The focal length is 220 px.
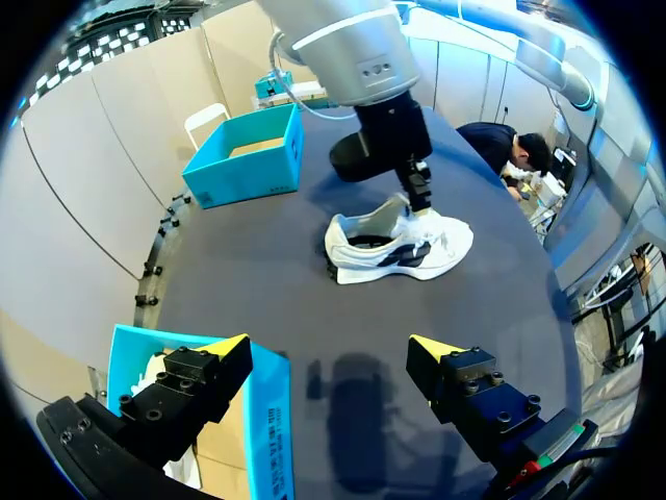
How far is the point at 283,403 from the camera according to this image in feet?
0.86

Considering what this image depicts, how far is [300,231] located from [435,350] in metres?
0.42

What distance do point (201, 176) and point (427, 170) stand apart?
52.5 cm

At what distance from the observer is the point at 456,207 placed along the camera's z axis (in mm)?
474

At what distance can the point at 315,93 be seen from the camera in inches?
57.45

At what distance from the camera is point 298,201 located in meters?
0.54

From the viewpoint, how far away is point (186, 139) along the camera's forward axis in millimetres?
1918

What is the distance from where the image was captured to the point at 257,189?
1.763ft

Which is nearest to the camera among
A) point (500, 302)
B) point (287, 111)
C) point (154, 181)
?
point (500, 302)

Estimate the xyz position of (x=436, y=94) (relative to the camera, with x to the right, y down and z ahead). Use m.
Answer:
(1.065, -1.625, 1.587)

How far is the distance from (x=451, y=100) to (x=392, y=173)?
200.8 centimetres

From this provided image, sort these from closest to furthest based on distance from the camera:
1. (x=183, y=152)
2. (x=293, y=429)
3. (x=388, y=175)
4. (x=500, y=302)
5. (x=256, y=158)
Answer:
1. (x=293, y=429)
2. (x=500, y=302)
3. (x=256, y=158)
4. (x=388, y=175)
5. (x=183, y=152)

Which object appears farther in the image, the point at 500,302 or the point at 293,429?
the point at 500,302

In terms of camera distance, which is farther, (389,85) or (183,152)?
(183,152)

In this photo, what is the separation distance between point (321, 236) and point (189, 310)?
1.087ft

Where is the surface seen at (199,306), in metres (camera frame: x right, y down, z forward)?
(-0.278, 0.108, 0.397)

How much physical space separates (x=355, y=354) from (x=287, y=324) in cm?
12.6

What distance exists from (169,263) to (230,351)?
1954 mm

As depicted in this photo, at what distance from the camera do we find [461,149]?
0.63 m

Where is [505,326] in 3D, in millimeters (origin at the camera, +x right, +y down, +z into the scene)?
(330, 134, 304)

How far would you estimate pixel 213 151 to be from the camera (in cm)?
61.8

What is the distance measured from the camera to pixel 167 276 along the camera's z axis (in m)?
1.43

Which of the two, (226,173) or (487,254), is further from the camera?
(226,173)
